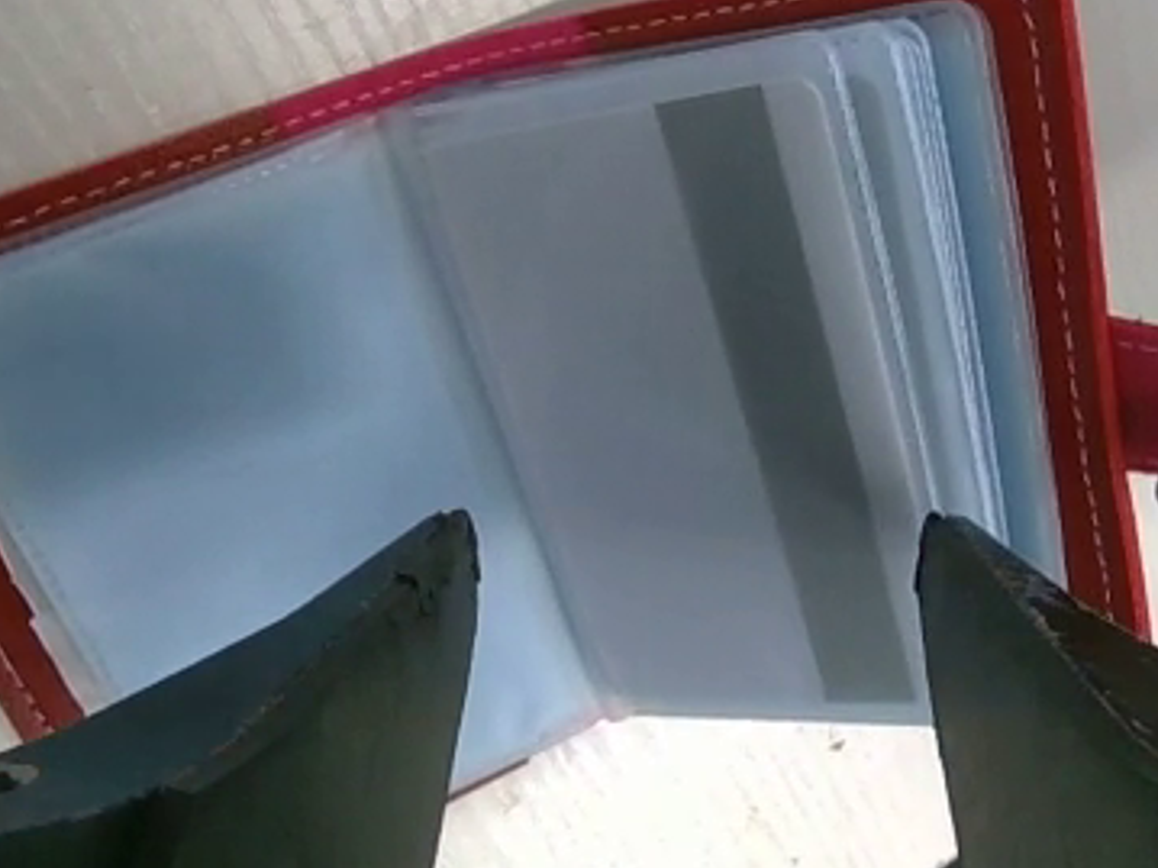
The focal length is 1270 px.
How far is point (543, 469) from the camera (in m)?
0.168
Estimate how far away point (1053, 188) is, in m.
0.133
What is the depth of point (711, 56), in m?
0.137
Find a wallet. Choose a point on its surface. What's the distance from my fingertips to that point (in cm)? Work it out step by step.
Where the fingertips would meet: at (693, 544), depth ≈ 14.9 cm
Wallet: at (704, 288), depth ≈ 14.8 cm
Ahead = object depth - fingertip depth = 14.8 - 14.9 = -0.1 cm
Right of the fingertips ≈ 0.1 cm
Down from the fingertips ≈ -3.0 cm
Distance = √(ahead² + right² + down²) = √((-0.1)² + 0.1² + (-3.0)²) = 3.0 cm
